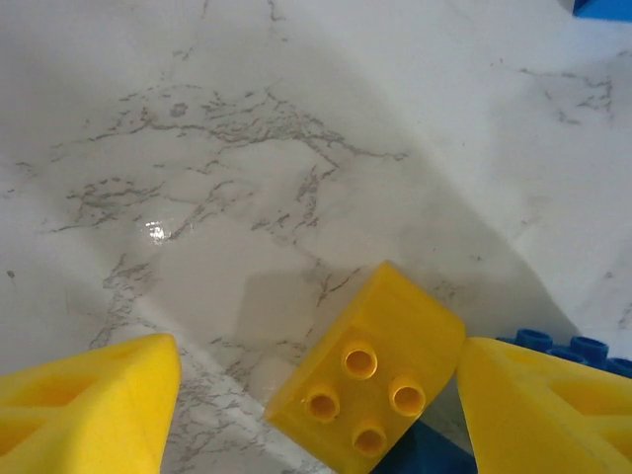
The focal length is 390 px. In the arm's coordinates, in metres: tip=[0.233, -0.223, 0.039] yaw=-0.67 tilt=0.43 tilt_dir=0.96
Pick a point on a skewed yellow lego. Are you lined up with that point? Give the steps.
Skewed yellow lego: pixel (370, 379)
Spot straight below the gripper: (321, 326)
Error right in the picture ~ 0.014 m
Error up in the picture ~ -0.009 m
Picture right, in the arm's axes = (cos(yaw), sin(yaw)) = (cos(-0.67), sin(-0.67)) = (0.784, -0.621)
Picture up, in the arm's axes = (-sin(yaw), cos(yaw)) = (0.621, 0.784)
Move = error right * picture right + error up * picture up = 0.014 * (0.784, -0.621) + (-0.009) * (0.621, 0.784) = (0.005, -0.016) m
New position = tip + move = (0.233, -0.223) + (0.005, -0.016) = (0.238, -0.239) m
Length of the move = sqrt(0.005**2 + (-0.016)**2) = 0.017 m
Lined up (within 0.02 m)? 0.017 < 0.02, so yes
